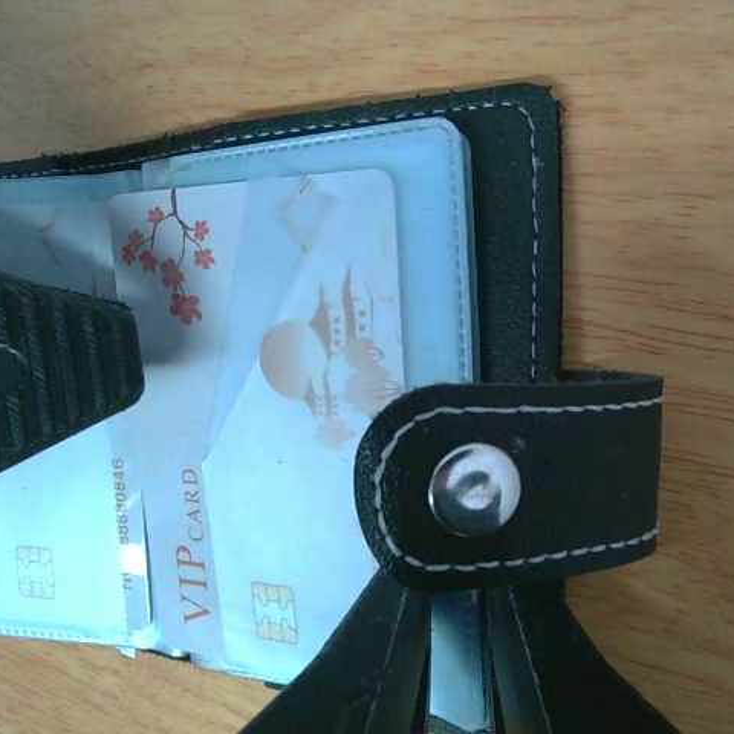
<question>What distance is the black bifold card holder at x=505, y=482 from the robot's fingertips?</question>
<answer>About 4 cm.</answer>
